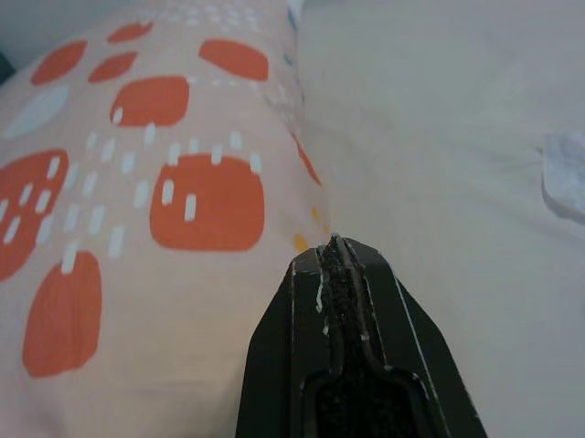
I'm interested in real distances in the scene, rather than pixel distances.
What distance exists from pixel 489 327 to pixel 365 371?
270 millimetres

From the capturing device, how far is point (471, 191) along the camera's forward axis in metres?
0.38

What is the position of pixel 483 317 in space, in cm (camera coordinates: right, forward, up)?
(14.7, 29.2, -7.6)

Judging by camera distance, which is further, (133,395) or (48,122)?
(48,122)

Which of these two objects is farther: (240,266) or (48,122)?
(48,122)

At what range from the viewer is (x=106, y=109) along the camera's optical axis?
0.832 ft

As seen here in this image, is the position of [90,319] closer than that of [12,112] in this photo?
Yes

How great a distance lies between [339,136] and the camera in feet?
1.52

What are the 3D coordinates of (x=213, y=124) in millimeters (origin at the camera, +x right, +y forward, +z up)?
(-55, 246, 63)

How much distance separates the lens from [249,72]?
30.3 cm

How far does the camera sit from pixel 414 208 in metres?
0.37

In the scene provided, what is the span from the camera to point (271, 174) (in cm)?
23.4

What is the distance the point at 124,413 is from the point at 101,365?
23 millimetres

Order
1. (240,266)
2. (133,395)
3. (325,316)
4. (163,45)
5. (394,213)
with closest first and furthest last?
(325,316), (133,395), (240,266), (163,45), (394,213)

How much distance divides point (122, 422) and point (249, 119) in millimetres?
190

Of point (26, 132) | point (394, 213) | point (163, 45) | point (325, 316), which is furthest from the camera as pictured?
point (394, 213)

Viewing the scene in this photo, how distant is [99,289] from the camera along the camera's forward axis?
0.18m

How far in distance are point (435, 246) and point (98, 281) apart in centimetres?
27.5

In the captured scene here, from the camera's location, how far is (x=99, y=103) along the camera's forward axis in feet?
0.85

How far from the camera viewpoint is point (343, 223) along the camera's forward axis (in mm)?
372

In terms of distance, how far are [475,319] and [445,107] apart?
295 millimetres

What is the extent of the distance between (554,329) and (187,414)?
0.882 ft

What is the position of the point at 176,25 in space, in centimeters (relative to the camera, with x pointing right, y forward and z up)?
(-11.2, 34.6, 18.3)
